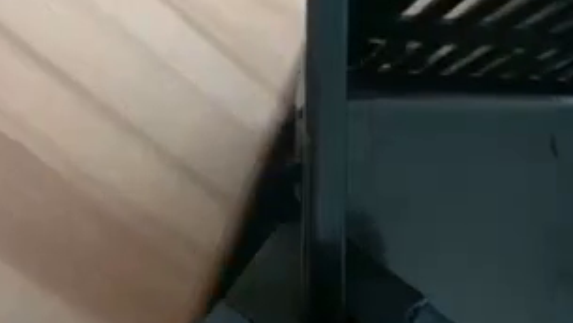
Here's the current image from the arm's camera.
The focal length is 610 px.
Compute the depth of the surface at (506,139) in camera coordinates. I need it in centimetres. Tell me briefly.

Estimated at 18.7 centimeters.

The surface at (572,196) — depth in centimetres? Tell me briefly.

The depth is 19.2 centimeters.

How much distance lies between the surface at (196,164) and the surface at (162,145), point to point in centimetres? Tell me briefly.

My estimate is 1.2 centimeters.

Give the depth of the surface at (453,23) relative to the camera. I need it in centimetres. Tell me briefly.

The camera is 12.6 centimeters from the surface at (453,23).

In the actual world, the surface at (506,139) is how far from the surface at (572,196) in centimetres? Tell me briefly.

I'd say 2.8 centimeters.

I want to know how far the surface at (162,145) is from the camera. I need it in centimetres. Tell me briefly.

Estimated at 18.1 centimeters.

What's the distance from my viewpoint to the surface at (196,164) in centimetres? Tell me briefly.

It's 18.4 centimeters away.

